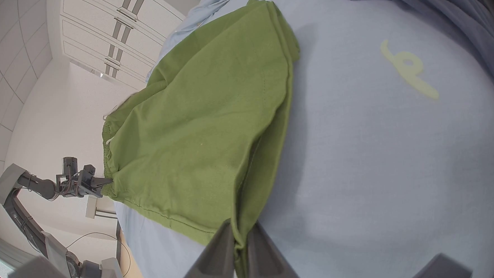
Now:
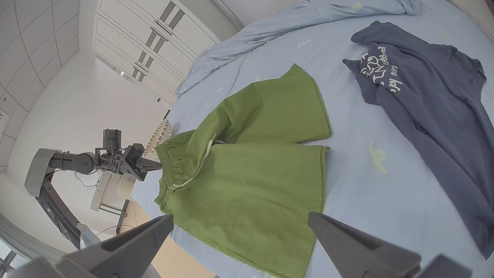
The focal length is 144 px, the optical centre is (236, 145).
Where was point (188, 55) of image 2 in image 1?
[156, 39]
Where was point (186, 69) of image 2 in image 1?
[157, 55]
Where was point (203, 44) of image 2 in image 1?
[170, 25]
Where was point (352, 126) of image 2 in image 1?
[337, 28]
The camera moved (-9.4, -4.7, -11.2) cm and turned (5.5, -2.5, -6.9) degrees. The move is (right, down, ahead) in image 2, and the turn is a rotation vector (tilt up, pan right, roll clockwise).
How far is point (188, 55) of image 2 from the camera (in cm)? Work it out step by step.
Same point in image 1: (156, 39)
Lens distortion: too large to triangulate
Estimated depth ≈ 140.3 cm
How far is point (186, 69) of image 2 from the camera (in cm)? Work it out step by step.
Same point in image 1: (157, 55)
Lens distortion: too large to triangulate
Estimated depth ≈ 159.5 cm
